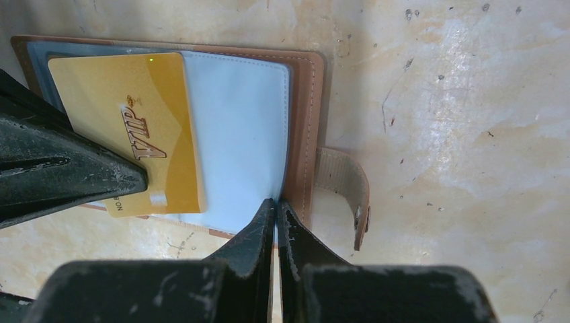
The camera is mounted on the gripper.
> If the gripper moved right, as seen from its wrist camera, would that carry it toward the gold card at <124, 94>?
no
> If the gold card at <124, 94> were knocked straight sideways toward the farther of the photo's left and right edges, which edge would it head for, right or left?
right
